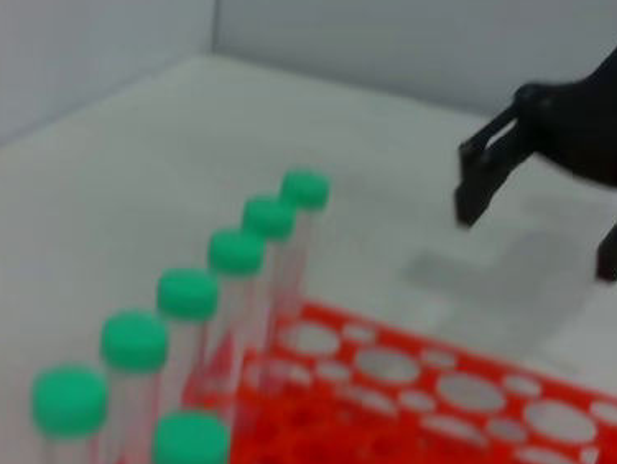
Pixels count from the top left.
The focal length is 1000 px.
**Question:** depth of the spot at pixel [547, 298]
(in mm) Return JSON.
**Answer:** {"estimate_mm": 625}

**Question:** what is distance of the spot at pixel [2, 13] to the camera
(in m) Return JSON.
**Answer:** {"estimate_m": 0.664}

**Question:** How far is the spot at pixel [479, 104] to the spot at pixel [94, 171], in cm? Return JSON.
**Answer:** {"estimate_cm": 41.4}

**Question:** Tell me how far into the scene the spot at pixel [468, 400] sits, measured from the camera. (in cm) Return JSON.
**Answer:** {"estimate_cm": 49.8}

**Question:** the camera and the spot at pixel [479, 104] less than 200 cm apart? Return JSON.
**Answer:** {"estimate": true}

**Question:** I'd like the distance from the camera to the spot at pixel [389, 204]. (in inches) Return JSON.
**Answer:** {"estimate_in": 28.4}

